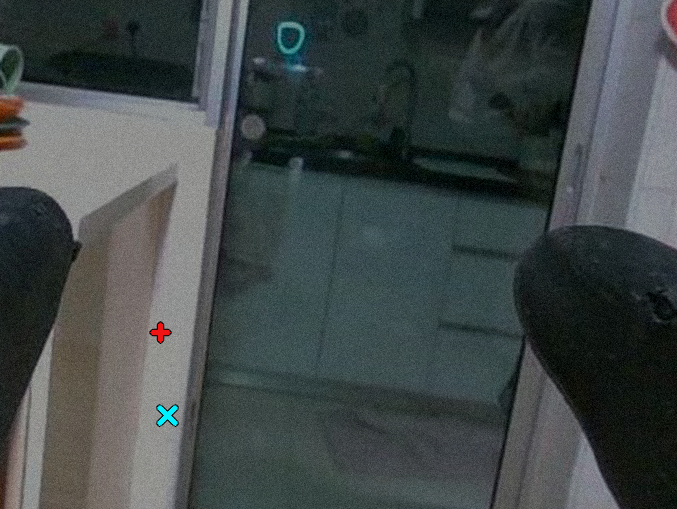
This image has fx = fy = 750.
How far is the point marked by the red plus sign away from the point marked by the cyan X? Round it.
5 inches
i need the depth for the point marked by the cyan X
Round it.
48 inches
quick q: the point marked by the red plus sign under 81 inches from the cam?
yes
